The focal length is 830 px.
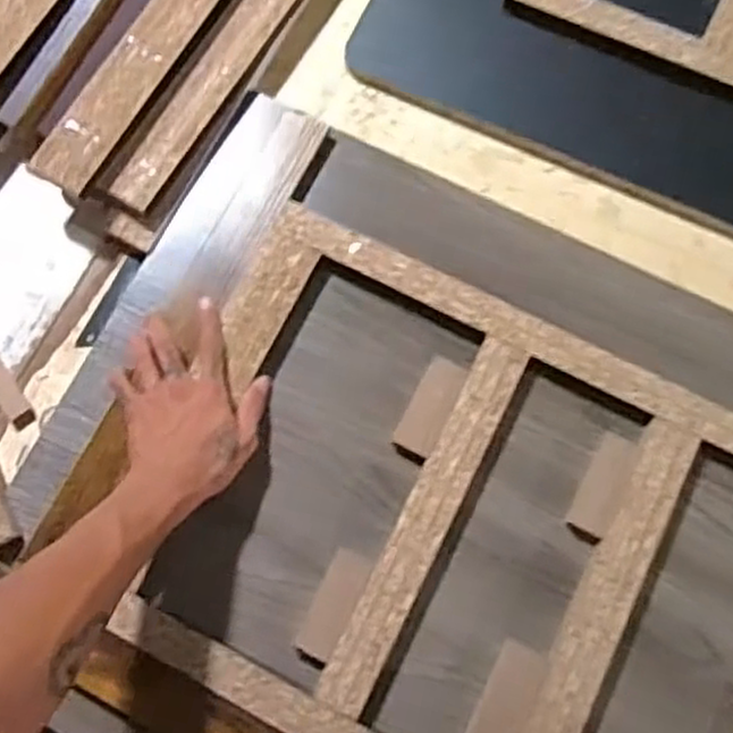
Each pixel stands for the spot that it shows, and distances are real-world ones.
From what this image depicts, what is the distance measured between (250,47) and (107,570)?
18.38 inches

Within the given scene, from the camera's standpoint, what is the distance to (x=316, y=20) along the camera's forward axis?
0.771 meters

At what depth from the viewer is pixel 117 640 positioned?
641 mm

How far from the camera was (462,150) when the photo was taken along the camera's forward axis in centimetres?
75.5

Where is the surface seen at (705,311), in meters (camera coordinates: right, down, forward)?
(0.287, -0.049, 0.731)

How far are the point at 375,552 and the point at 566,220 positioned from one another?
1.094 feet

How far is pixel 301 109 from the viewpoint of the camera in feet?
2.454

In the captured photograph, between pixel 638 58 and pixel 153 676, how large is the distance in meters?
0.665

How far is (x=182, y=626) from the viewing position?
63.7 centimetres

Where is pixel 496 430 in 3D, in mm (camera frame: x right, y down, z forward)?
(101, 49, 677)

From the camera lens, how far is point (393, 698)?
65.0 centimetres

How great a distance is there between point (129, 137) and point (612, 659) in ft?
1.847

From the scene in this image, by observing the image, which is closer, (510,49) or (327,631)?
(327,631)

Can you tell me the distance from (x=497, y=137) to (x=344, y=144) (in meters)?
0.145

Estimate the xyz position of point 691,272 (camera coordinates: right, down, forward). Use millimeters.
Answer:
(279, -83, 736)

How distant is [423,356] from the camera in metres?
0.691

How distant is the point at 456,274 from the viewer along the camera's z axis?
0.722 metres

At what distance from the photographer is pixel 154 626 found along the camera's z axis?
63.5cm

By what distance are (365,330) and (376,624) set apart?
0.750 ft

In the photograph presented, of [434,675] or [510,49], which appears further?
[510,49]
